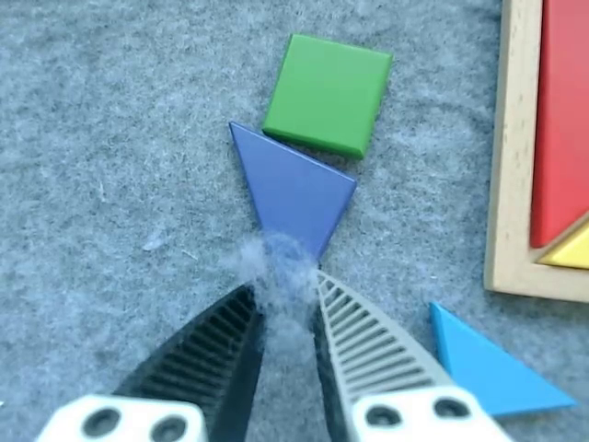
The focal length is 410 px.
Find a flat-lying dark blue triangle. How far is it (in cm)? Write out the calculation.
Location: (292, 190)
Endpoints: (259, 222), (295, 151)
Span in the image = √((295 − 259)² + (222 − 151)²) = 80 px
Actual span ≈ 2.5 cm
Distance = focal length × actual span / span in the image = 410 × 2.5 / 80 = 12.8 cm
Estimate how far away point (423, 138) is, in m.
0.138
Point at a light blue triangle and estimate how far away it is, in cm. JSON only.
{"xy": [479, 364], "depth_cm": 11.8}
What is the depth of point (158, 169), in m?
0.145
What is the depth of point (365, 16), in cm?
14.6
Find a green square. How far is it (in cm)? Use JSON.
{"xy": [328, 94], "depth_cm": 13.3}
